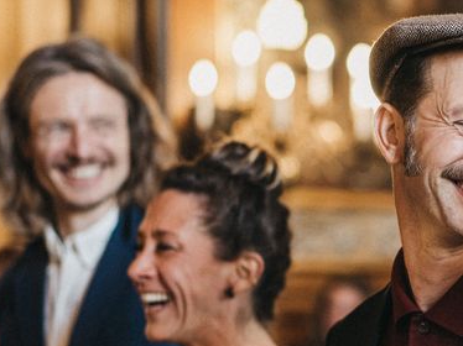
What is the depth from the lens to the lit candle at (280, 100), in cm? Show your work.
Opposite edges: (280, 61), (280, 133)
True span across the line of sight ≈ 36.1 cm
Span in pixels = 133 − 61 = 72 px
Focal length ≈ 1270 px
Distance from the camera = focal length × true span ÷ span in pixels = 1270 × 36.1 ÷ 72 = 636.8 cm
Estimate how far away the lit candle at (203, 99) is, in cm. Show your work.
Opposite edges: (205, 58), (198, 130)
True span across the line of sight ≈ 35.4 cm
Span in pixels = √((205 − 198)² + (130 − 58)²) = 72 px
Distance from the camera = focal length × true span ÷ span in pixels = 1270 × 35.4 ÷ 72 = 624.4 cm
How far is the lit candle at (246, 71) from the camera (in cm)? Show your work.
Opposite edges: (246, 29), (246, 103)
True span across the line of sight ≈ 39.5 cm
Span in pixels = 103 − 29 = 74 px
Distance from the camera = focal length × true span ÷ span in pixels = 1270 × 39.5 ÷ 74 = 677.9 cm
